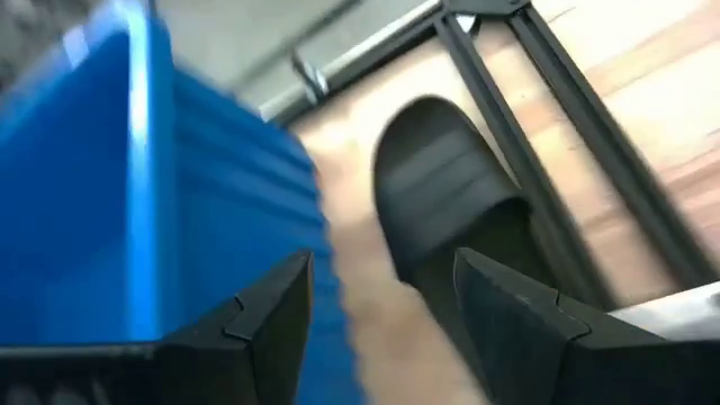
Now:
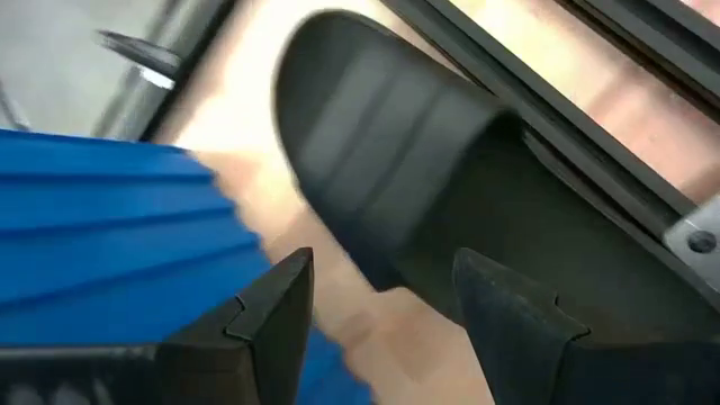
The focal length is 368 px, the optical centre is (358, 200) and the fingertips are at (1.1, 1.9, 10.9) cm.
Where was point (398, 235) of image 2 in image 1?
[425, 250]
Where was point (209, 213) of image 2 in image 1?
[301, 194]
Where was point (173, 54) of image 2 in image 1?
[325, 84]
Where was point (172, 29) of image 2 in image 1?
[331, 68]
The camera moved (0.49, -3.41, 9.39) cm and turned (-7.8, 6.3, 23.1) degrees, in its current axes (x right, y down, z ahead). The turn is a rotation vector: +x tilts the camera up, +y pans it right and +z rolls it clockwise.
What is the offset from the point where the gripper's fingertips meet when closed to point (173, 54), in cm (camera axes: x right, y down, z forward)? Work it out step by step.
In image 1: (325, 84)
Lens distortion: small
Corrected for the turn = (325, 84) rotated by (7.8, -6.3, -23.1) degrees = (225, 57)
Disparity in x = 225 - 173 = 52 px
Pixels from centre = 225 - 358 = -133 px
Depth = (focal length * move right - pixels from centre * move ahead) / disparity = (368 * 0.49 - (-133) * 9.39) / 52 = (180.32 - (-1248.87)) / 52 = 1429.19 / 52 = 27.5 cm
Right of the camera ≈ -14.0 cm
Down from the camera ≈ -11.0 cm
From the fingertips = (right, down, depth) - fingertips = (-14.0, -11.0, 27.5) - (1.1, 1.9, 10.9) = (-15.1, -12.9, 16.6) cm
Would closing now pinch that exact spot? no
